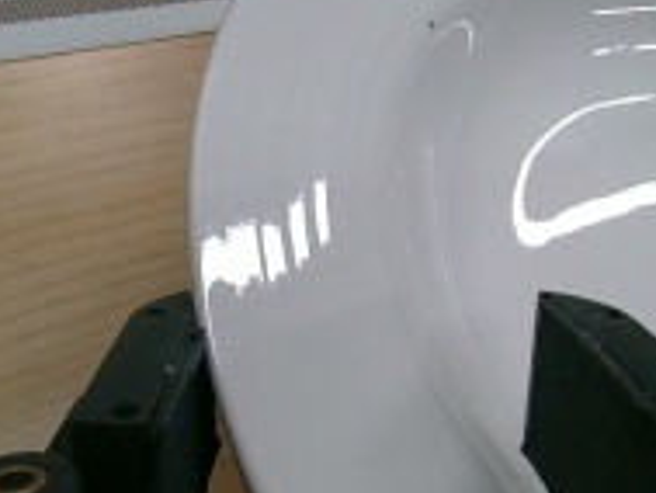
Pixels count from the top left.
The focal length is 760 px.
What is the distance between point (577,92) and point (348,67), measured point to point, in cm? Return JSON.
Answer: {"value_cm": 7.2}
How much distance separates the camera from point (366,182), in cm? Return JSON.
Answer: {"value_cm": 10.5}
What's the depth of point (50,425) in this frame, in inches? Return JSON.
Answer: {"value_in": 5.3}
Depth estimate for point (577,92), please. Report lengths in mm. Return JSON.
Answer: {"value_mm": 167}
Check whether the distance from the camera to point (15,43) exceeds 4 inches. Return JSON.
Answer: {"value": true}
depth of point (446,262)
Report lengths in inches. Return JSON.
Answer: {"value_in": 5.0}
